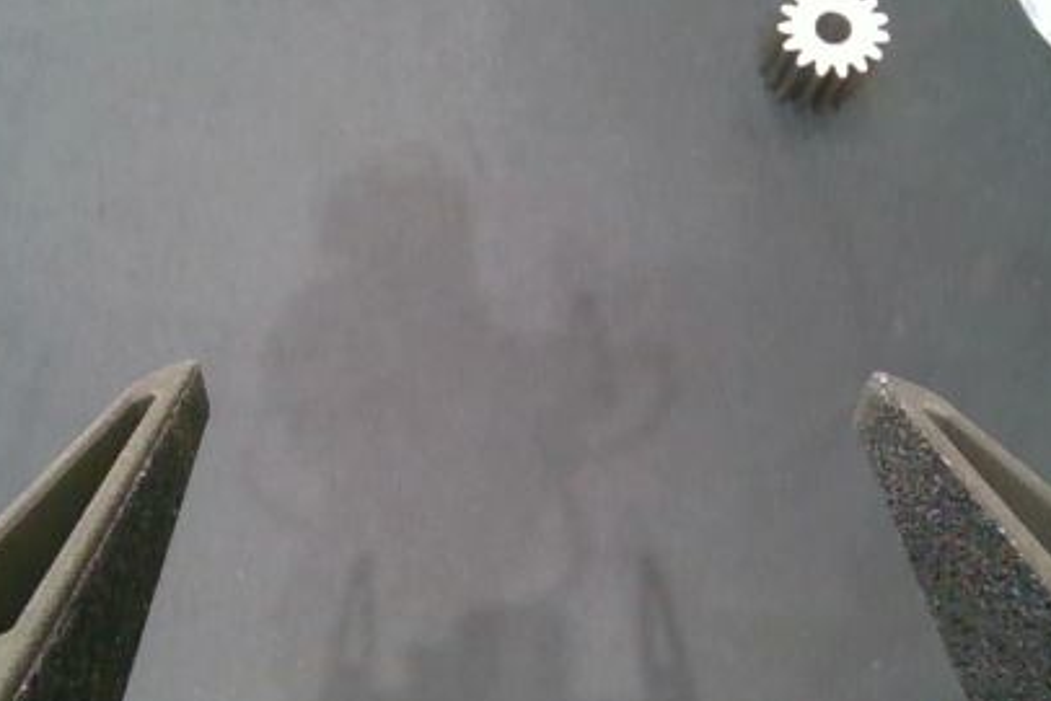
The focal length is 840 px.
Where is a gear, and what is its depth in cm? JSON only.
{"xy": [829, 40], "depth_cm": 34.0}
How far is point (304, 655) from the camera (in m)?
0.315
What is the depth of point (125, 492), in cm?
9.5
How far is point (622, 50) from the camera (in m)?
0.359
